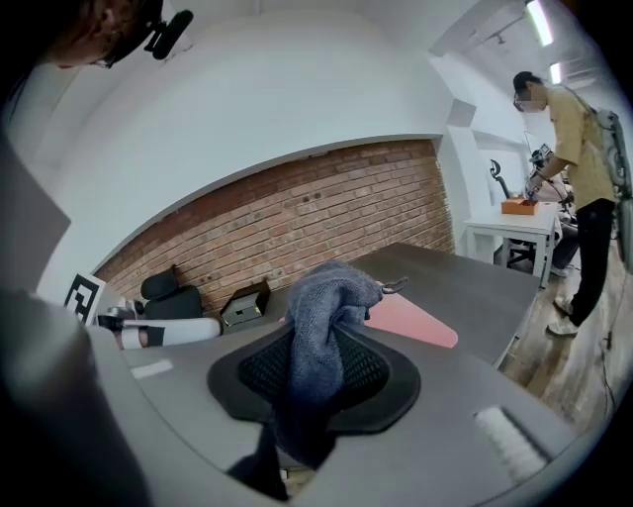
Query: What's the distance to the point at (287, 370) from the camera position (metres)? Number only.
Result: 0.090
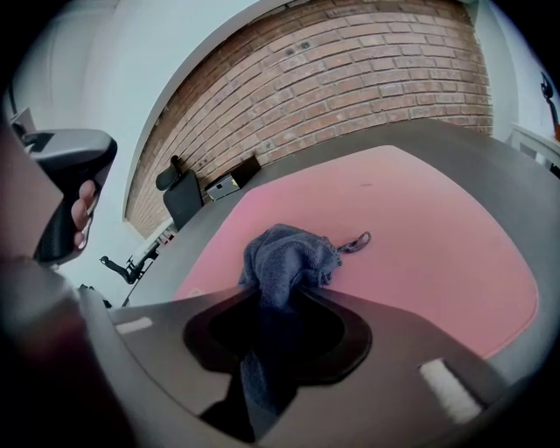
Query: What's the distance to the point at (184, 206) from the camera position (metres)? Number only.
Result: 0.840
